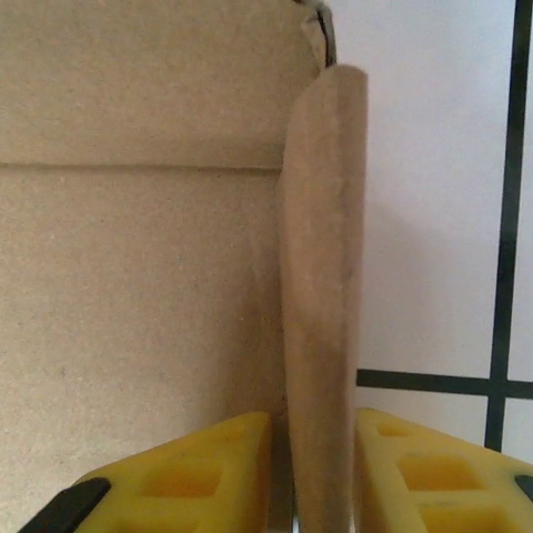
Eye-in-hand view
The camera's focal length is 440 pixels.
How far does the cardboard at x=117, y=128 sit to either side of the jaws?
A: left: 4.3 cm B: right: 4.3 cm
A
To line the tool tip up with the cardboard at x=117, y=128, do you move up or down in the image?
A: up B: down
A
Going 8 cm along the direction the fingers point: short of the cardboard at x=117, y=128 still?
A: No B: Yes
A
